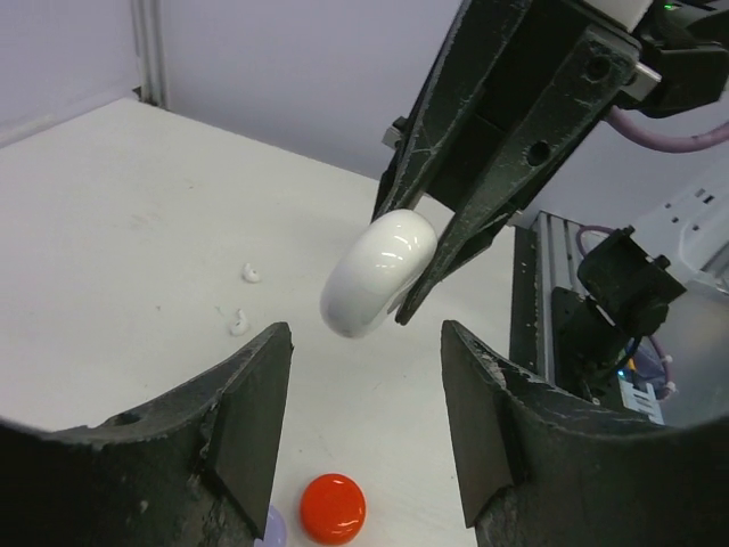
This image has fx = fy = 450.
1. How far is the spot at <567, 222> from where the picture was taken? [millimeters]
around 757 millimeters
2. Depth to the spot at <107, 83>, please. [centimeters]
around 72.7 centimeters
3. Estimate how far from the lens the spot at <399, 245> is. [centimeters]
around 13.5 centimeters
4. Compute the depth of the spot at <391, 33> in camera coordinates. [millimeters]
around 657 millimeters
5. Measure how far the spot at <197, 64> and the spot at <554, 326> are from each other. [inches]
around 28.2 inches
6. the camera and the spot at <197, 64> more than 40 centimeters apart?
yes
